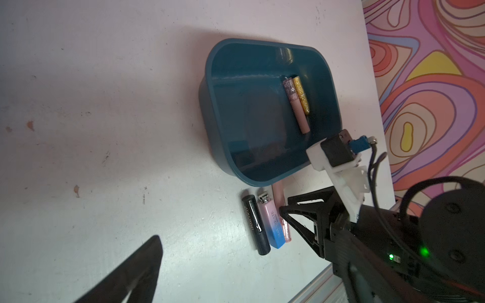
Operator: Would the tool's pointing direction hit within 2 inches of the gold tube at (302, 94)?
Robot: no
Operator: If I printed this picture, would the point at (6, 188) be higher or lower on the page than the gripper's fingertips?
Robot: higher
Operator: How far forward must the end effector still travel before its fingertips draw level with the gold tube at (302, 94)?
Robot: approximately 0.275 meters
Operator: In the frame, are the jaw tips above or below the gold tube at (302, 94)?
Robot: below
